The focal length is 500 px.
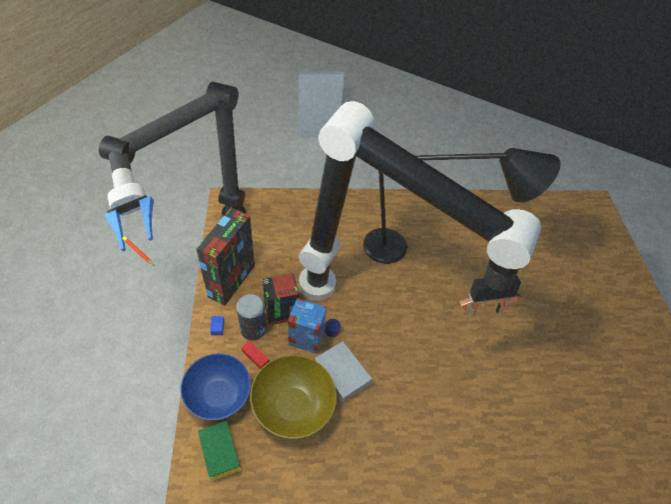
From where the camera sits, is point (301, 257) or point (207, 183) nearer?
point (301, 257)

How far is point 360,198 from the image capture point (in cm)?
158.1

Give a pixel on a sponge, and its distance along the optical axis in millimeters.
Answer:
(219, 451), 1052 millimeters

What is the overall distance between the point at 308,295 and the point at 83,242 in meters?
1.756

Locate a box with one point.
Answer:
[344,371]

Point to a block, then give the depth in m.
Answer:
(217, 325), 1.248 m

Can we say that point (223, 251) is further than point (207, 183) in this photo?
No

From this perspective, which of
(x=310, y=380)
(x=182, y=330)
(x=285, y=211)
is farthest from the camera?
(x=182, y=330)

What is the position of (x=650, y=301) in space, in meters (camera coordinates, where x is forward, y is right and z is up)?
(1.425, 0.847, -0.133)

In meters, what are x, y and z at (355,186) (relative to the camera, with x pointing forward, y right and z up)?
(2.941, 0.116, 0.380)

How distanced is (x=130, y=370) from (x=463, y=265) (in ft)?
5.001

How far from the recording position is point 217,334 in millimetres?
1252

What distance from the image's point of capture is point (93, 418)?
6.620ft

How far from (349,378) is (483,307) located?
43.2 centimetres

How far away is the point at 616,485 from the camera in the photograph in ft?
3.684

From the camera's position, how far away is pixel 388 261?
142.2cm

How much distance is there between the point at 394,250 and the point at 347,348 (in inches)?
13.73

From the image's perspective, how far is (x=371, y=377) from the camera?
1.224 metres

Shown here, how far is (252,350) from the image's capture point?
121.8 cm

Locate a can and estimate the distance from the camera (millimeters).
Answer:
(251, 316), 1162 millimeters

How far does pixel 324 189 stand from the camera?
3.403 ft
